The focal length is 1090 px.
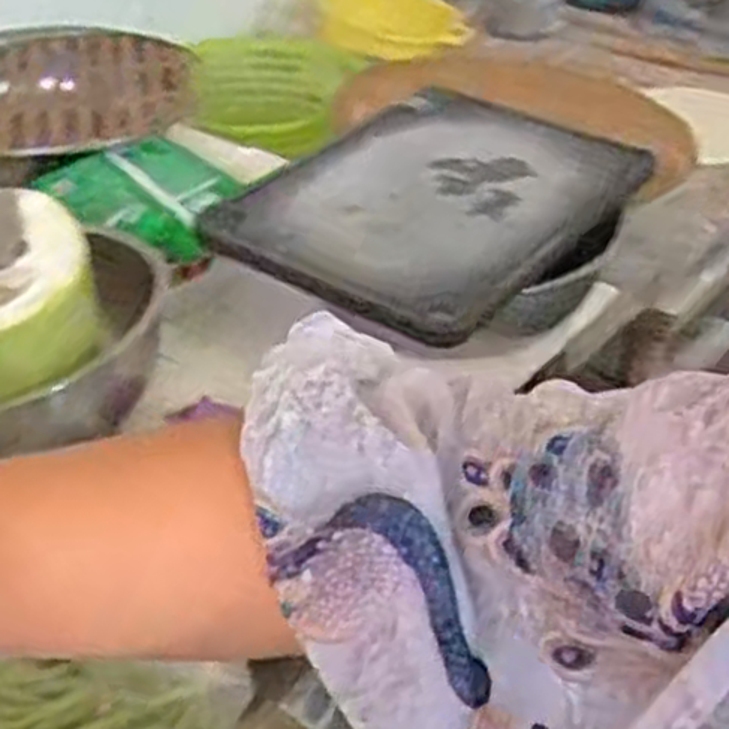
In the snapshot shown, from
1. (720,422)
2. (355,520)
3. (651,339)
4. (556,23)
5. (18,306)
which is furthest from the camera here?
(556,23)

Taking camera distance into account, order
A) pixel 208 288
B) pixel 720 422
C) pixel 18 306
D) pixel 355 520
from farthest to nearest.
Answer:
pixel 208 288, pixel 18 306, pixel 355 520, pixel 720 422

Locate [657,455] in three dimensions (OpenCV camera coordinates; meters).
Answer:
(0.080, 0.025, 0.301)

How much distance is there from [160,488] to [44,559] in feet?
0.147

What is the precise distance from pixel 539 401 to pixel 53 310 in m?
0.499

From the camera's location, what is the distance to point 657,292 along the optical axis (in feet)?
4.361

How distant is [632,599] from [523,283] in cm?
62.1

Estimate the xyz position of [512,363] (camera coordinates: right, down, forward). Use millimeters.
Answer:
(139, -1, 1025)

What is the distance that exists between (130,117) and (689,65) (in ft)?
3.924

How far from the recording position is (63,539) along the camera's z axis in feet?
1.044

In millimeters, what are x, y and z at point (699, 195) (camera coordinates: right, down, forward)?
(450, -227, 1466)

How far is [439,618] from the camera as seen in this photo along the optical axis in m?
0.338

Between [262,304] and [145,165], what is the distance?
0.735 feet

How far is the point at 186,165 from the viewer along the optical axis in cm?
112.3

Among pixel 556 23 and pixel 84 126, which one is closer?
pixel 84 126

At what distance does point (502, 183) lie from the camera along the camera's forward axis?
1.008 meters

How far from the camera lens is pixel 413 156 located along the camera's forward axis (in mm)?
1051

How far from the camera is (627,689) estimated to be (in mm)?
311

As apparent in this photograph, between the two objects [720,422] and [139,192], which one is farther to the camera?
[139,192]

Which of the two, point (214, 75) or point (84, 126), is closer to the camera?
point (84, 126)

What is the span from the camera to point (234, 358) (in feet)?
3.347

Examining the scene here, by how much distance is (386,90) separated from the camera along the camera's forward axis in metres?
1.473

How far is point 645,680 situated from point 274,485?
12.2cm
